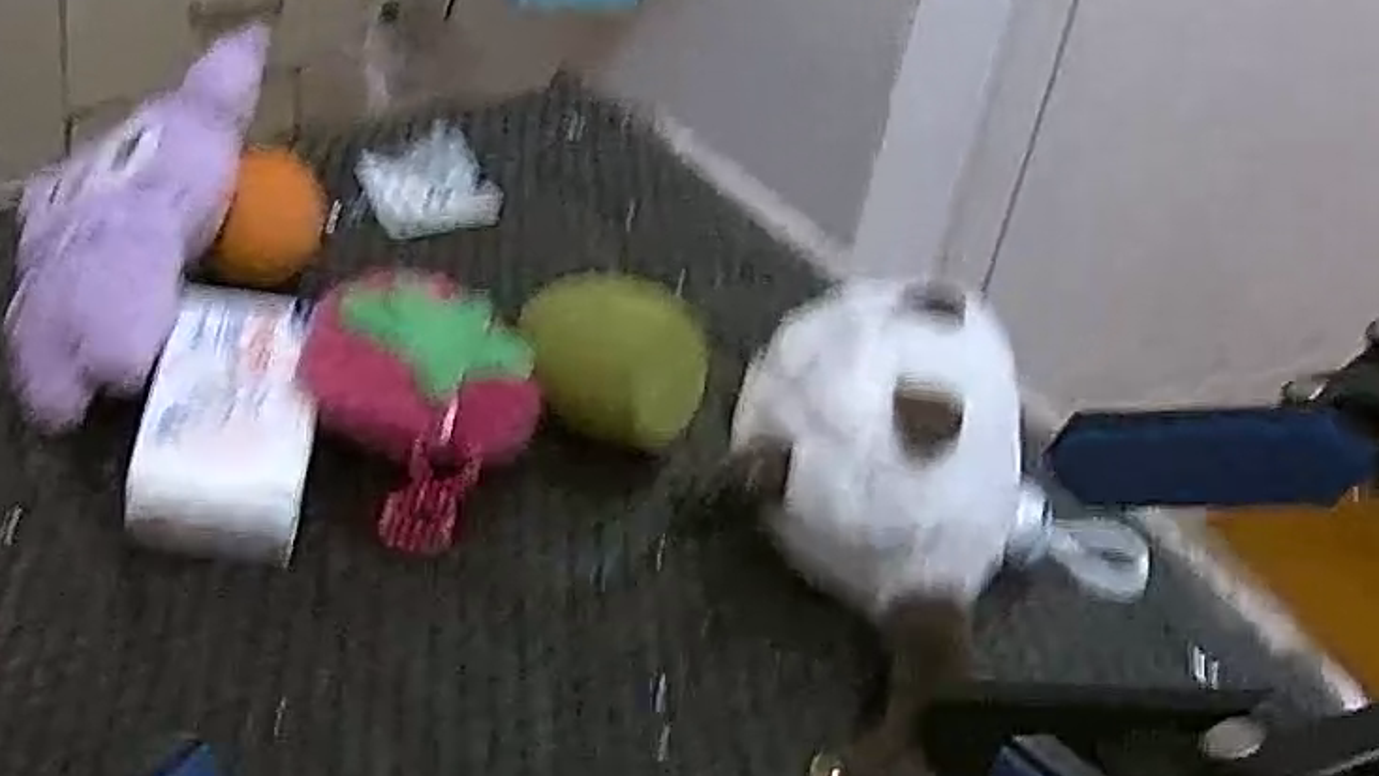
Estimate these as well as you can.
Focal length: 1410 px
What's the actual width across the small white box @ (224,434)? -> 4.3 cm
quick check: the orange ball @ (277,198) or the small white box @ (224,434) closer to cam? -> The small white box
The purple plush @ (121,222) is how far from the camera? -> 36.1 cm
